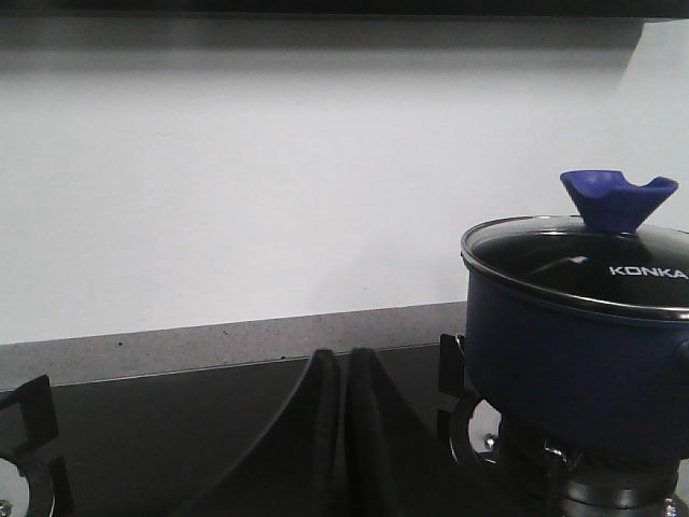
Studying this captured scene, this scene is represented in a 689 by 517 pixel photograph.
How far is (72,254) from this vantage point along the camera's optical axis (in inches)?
20.40

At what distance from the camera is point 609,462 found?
0.996ft

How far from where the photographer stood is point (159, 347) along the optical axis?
0.523 m

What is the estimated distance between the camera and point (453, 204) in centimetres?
58.5

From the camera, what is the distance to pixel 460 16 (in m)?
0.481

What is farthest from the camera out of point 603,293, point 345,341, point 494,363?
point 345,341

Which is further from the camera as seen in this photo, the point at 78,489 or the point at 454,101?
the point at 454,101

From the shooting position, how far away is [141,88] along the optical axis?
19.12 inches

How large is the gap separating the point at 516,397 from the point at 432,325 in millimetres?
271

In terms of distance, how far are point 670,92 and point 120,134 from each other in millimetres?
582

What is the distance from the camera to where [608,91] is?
0.582 m

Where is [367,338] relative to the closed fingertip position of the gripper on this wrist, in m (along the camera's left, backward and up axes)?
(-0.023, -0.421, -0.070)

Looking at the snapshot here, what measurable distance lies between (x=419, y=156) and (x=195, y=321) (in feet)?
0.967

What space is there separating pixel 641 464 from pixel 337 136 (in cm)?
37.2

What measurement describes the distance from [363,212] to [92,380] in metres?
0.301

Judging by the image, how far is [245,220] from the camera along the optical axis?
54.3 centimetres

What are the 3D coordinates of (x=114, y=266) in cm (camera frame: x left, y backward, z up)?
(22.9, -53.0, -2.9)

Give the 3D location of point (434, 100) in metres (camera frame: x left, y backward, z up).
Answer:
(-0.092, -0.546, 0.140)

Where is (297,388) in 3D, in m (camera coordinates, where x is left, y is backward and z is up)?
(0.008, -0.093, -0.026)

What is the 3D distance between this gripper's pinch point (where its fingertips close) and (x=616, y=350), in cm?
18.8

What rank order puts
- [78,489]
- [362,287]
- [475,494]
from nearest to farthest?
[475,494] → [78,489] → [362,287]

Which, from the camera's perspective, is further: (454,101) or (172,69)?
(454,101)

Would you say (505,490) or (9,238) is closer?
(505,490)

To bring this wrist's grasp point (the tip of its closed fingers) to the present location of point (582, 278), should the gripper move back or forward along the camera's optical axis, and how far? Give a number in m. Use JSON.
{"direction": "forward", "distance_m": 0.151}

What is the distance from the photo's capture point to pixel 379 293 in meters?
0.602

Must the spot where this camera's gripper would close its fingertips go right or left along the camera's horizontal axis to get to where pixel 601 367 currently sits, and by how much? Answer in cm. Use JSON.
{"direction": "right", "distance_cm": 12.4}

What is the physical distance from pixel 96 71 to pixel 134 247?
0.544 ft
